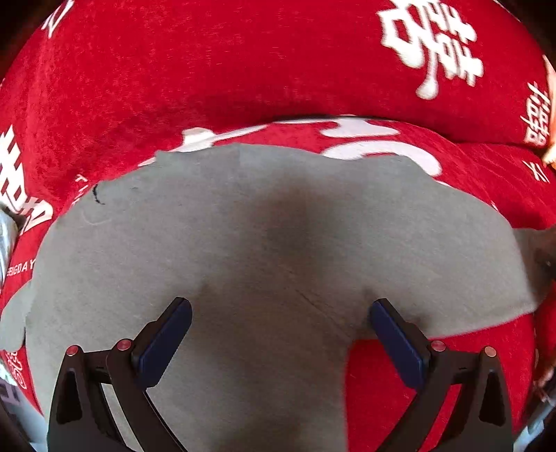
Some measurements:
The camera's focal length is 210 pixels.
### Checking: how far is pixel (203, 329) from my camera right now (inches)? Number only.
4.6

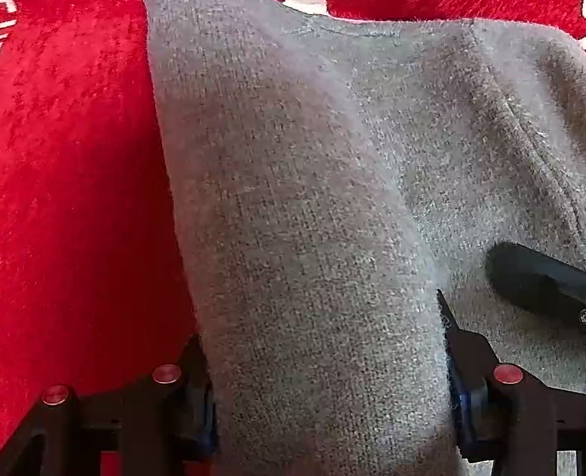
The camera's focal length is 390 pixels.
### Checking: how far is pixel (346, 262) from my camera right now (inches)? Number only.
3.4

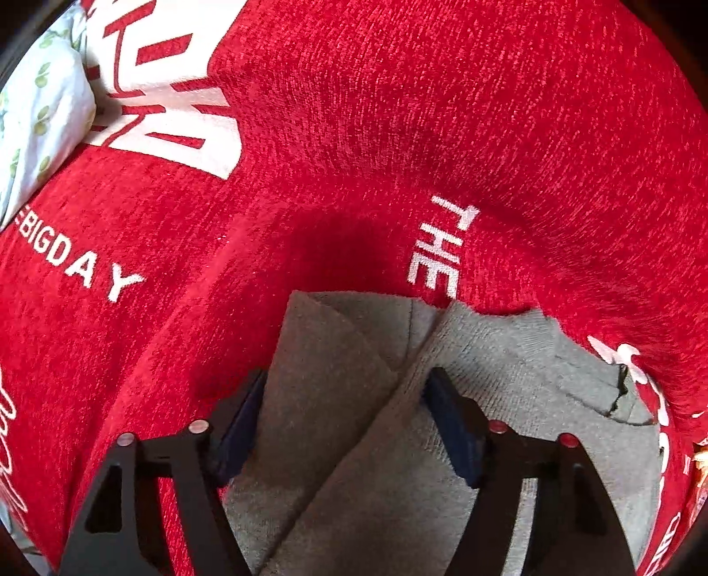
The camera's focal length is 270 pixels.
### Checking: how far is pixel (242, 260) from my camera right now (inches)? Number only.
6.3

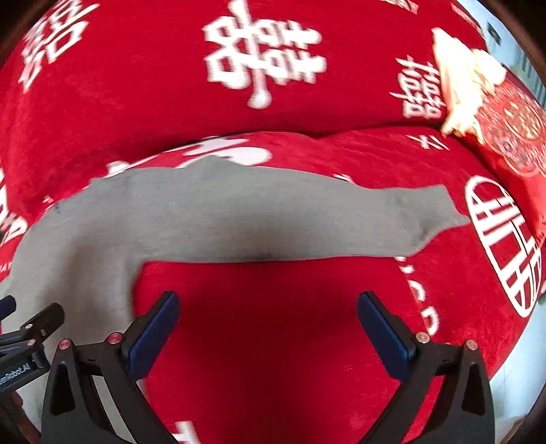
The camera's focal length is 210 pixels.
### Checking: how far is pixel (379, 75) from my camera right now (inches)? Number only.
10.5

